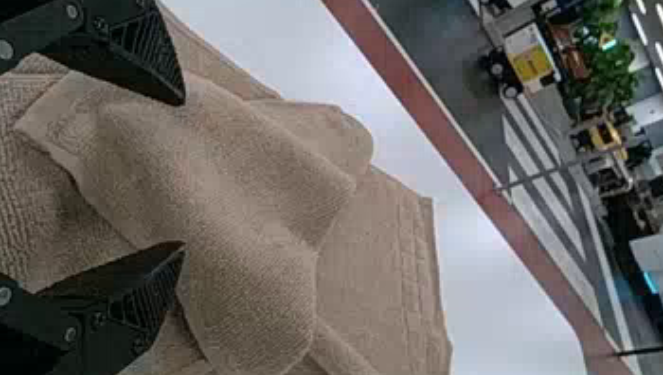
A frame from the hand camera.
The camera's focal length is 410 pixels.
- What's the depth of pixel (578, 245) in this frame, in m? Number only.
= 4.996
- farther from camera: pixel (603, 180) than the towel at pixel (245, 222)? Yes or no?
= Yes
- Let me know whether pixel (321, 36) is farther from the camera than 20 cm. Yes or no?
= Yes
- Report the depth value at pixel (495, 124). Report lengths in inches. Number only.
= 171.5
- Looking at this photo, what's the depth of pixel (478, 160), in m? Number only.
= 3.475
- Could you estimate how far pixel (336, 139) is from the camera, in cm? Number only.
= 39.5
